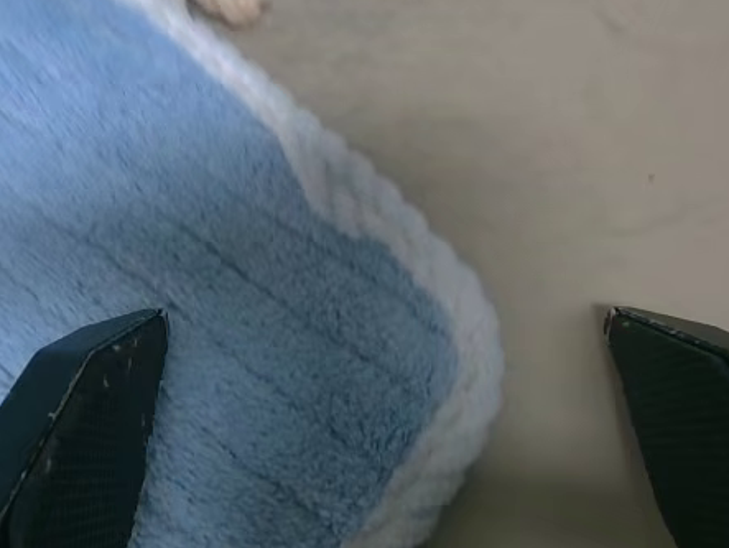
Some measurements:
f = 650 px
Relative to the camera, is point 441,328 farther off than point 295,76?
Nope
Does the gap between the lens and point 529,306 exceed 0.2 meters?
Nope
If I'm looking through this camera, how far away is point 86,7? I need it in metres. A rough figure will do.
I'd estimate 0.12 meters.
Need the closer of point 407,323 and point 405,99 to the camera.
Point 407,323 is closer.
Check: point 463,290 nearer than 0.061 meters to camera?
Nope
